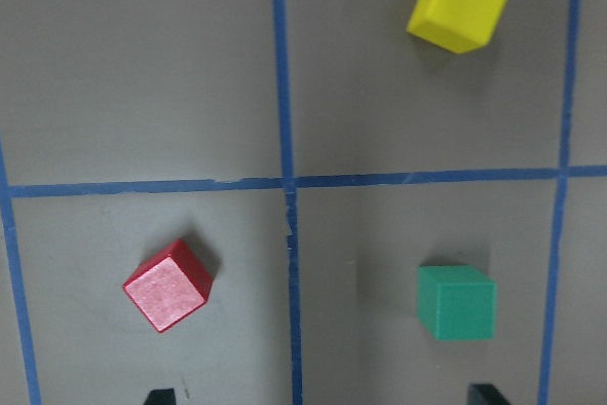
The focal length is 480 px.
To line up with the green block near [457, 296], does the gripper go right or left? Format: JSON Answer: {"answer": "right"}
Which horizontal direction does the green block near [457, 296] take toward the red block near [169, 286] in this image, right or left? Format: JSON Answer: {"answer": "left"}
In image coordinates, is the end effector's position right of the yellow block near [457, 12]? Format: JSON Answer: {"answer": false}
